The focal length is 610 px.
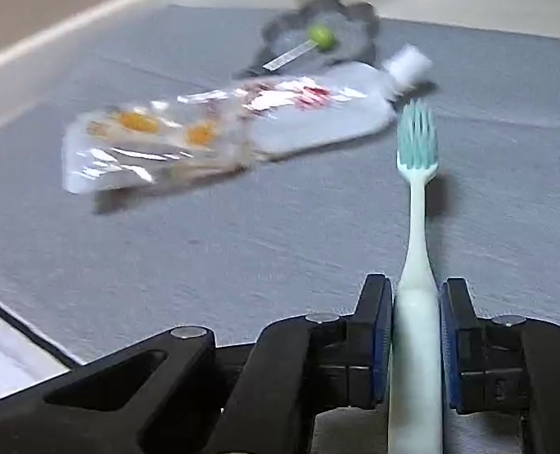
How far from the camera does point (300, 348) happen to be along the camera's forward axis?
0.092 m

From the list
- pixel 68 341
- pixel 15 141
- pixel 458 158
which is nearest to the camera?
pixel 68 341

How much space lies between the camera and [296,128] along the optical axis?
291 mm

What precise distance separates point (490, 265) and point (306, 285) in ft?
0.215

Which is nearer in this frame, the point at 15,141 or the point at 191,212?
the point at 191,212

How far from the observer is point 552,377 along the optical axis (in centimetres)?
7.6

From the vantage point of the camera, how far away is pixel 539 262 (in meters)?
0.196

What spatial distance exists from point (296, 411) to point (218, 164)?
8.99 inches

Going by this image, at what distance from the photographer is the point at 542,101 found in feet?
0.891

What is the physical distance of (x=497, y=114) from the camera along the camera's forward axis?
0.273 m

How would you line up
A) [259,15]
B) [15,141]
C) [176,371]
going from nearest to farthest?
[176,371]
[15,141]
[259,15]

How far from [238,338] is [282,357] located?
0.392ft

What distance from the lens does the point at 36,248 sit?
0.284 meters

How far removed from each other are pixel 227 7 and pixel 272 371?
0.430 meters

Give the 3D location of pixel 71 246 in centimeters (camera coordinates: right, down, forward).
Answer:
(-9.9, 1.1, 27.8)

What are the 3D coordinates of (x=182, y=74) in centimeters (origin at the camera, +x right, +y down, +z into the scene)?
(-6.7, -9.7, 39.3)

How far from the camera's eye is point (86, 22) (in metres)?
0.470

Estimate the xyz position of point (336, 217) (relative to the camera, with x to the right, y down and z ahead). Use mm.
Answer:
(23, -4, 248)

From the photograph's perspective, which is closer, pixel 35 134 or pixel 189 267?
pixel 189 267

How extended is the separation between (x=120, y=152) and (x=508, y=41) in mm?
222

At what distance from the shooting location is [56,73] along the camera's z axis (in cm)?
46.4

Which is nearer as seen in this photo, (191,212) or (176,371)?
(176,371)

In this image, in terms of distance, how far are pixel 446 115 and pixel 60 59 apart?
1.074ft
